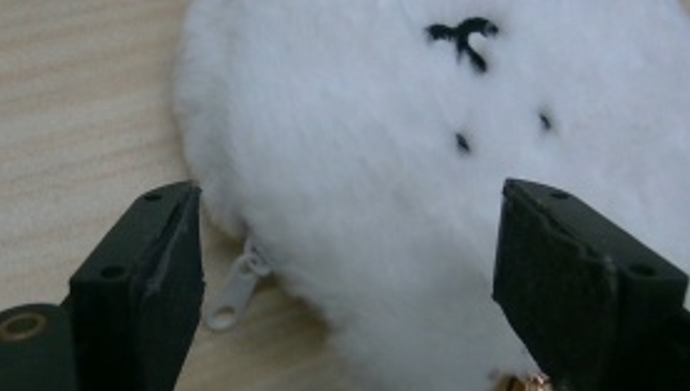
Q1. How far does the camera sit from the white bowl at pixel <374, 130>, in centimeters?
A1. not in the image

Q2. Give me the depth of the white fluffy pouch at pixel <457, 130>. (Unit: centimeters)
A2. about 12.8 centimeters

